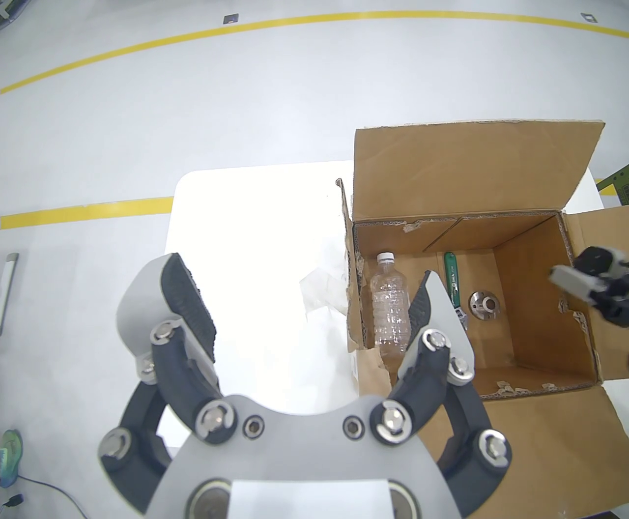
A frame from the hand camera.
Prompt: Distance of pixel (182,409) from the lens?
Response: Its depth is about 6.4 centimeters.

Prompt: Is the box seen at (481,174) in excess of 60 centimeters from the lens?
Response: No.

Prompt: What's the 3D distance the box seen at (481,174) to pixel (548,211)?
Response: 14.0 centimeters or so.

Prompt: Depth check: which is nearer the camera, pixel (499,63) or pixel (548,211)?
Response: Pixel (548,211) is nearer.

